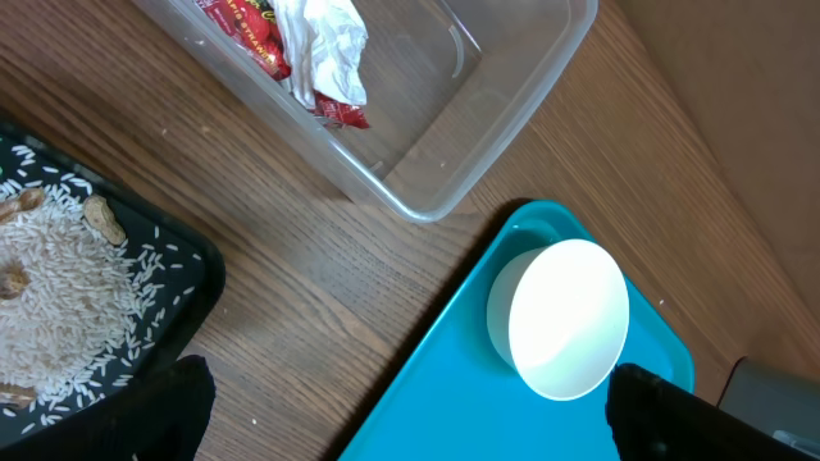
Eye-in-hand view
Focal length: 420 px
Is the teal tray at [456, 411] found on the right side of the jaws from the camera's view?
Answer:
yep
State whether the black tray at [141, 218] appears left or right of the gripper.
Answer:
Left, judging by the image.
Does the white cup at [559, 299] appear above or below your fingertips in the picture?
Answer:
In the picture, the white cup at [559, 299] is above the fingertips.
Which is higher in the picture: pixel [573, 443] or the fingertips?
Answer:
In the picture, the fingertips appear higher than pixel [573, 443].
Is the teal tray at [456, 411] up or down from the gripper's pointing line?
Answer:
To aim directly at the teal tray at [456, 411], the end effector must shift, in its own frame, down.
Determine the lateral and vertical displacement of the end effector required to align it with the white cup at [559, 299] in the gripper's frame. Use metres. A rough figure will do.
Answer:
The gripper should go 0.12 m right and 0.13 m down.
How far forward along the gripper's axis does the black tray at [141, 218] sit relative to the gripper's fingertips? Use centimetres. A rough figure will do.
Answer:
14 cm ahead.
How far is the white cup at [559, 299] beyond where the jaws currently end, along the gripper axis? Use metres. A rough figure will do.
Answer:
0.21 m in the pointing direction.
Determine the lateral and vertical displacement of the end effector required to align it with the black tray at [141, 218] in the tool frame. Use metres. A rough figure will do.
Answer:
Go 0.15 m left and 0.02 m down.
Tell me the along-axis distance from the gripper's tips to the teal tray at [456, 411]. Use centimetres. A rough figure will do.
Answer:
16 cm more.
